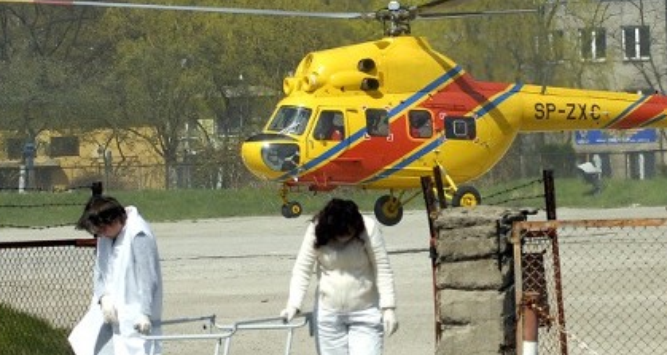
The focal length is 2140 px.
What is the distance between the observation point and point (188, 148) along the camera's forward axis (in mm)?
74537

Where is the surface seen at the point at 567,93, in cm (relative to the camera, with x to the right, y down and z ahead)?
(417, -150, 3809)

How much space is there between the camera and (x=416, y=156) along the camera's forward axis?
118ft

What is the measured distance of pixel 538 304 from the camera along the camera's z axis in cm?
1411

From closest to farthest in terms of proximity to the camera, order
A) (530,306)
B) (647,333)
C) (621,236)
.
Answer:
(530,306) → (647,333) → (621,236)

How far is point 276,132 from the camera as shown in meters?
35.1

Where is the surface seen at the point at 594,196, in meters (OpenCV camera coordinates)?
(6.69, 0.49, 54.70)

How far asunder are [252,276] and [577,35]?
41.2 metres

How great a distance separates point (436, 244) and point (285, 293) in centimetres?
1208

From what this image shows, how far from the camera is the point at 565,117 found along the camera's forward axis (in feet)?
125

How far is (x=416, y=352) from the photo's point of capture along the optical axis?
63.0 ft

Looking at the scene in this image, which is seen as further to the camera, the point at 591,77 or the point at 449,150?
the point at 591,77

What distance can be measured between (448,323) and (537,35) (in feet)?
167

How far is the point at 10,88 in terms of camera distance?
74776 mm

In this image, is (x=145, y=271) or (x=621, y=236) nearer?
(x=145, y=271)

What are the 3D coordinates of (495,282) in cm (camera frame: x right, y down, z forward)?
(107, 69, 1403)

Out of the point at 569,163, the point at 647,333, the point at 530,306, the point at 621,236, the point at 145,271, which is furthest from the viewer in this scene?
the point at 569,163

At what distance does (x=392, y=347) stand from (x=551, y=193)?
4.75m

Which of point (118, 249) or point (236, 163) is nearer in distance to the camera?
point (118, 249)

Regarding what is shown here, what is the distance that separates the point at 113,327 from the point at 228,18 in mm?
58185

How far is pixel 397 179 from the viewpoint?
36.2 metres

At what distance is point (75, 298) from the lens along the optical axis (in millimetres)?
26458

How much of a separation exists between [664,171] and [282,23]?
13.3m
